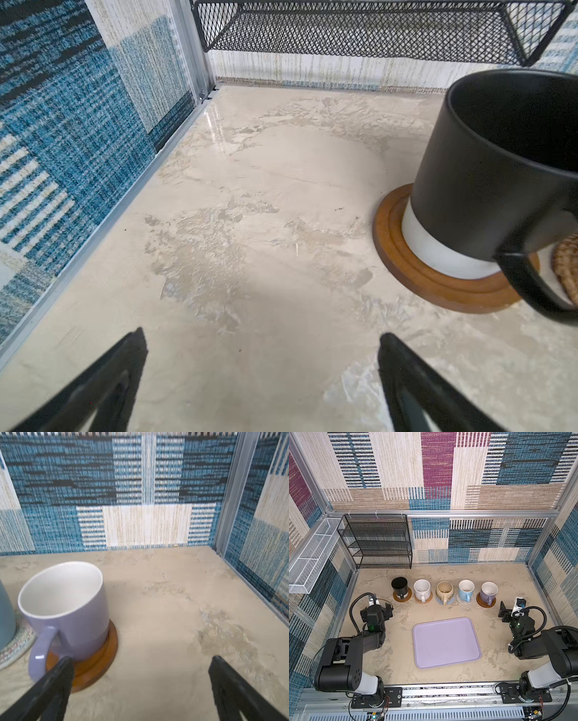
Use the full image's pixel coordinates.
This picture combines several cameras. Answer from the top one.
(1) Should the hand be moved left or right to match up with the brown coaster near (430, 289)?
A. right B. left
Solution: A.
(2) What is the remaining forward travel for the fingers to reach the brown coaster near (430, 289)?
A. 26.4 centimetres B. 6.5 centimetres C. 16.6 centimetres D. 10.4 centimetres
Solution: B.
